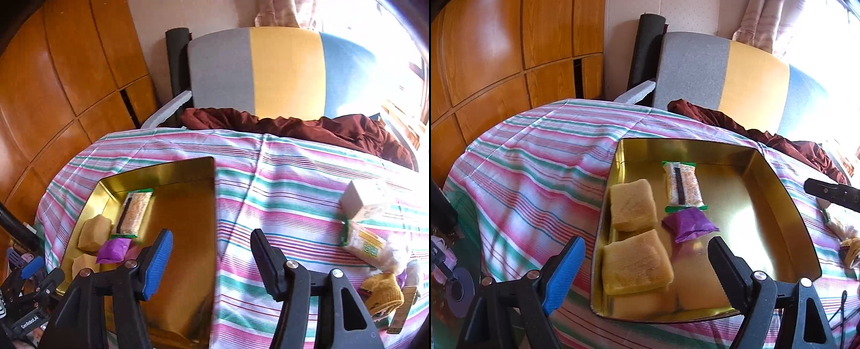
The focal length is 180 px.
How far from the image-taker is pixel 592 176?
0.998 ft

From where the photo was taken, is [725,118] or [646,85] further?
[646,85]

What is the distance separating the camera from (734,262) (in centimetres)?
7.5

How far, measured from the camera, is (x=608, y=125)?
0.44 metres

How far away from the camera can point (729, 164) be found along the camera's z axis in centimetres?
33.9

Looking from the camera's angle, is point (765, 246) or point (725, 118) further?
point (725, 118)

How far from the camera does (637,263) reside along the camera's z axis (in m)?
0.16

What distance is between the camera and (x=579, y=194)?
0.27 meters

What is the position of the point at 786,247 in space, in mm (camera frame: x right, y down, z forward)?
(222, 108, 198)

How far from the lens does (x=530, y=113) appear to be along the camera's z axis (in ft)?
1.79

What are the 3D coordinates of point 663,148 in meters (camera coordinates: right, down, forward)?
(0.032, -0.048, 0.322)

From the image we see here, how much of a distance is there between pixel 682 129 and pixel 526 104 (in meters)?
0.73

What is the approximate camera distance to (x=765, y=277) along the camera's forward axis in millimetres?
59

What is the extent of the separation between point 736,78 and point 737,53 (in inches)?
6.10

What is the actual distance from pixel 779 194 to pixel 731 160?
0.12 metres

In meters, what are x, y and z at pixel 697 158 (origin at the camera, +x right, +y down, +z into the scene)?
(0.100, -0.031, 0.335)

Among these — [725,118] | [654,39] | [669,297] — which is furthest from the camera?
[654,39]

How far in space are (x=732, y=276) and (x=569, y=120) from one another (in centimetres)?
54.3

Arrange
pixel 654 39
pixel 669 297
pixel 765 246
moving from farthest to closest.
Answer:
pixel 654 39, pixel 765 246, pixel 669 297

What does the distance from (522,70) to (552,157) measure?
0.61 m

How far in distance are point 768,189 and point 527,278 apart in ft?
1.14

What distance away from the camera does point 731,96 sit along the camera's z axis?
2.721 ft
